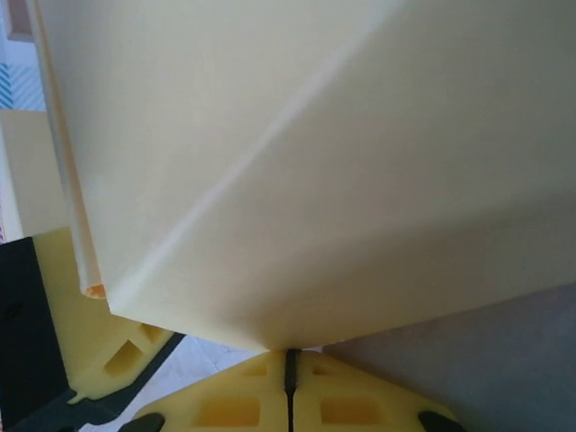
1. How far does the camera sit from the spot at [220, 403]? Round it. Answer in a sentence.
The distance from the camera to the spot at [220, 403] is 3 inches.
2. In the actual world, the spot at [28, 126] is how far from the spot at [237, 239]? Round it. Answer in a sentence.
The distance of the spot at [28, 126] from the spot at [237, 239] is about 10 inches.
3. Tell me whether the spot at [28, 126] is closer to the camera than the spot at [117, 237]. (Y/N)
N
4. What is the distance between the camera and the spot at [7, 113]? Round it. Answer in a sentence.
The spot at [7, 113] lies at roughly 9 inches from the camera.
5. depth from camera for the spot at [396, 386]
Round it. Answer in a sentence.
The spot at [396, 386] sits 3 inches from the camera.
6. what is distance of the spot at [237, 239] to the camera
Round it. Answer in a sentence.
From the viewpoint of this photo, the spot at [237, 239] is 2 inches away.
7. need distance the spot at [117, 237] to the spot at [396, 386]
Round it. Answer in a sentence.
distance from the spot at [117, 237] to the spot at [396, 386] is roughly 2 inches
8. Tell me if the spot at [438, 307] is beyond 1 inch from the camera. (Y/N)
Y
